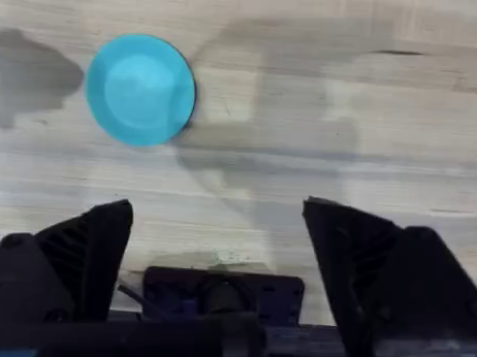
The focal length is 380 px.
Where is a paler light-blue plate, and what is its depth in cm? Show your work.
Position in the image: (138, 78)
Opposite edges: (139, 34), (139, 145)
Span in pixels = 145 - 34 = 111 px
True span ~ 11.5 cm
Distance = focal length * true span / span in pixels = 380 * 11.5 / 111 = 39.4 cm
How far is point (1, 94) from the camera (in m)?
0.403
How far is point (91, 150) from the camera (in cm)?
42.2
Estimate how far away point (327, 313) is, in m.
0.494
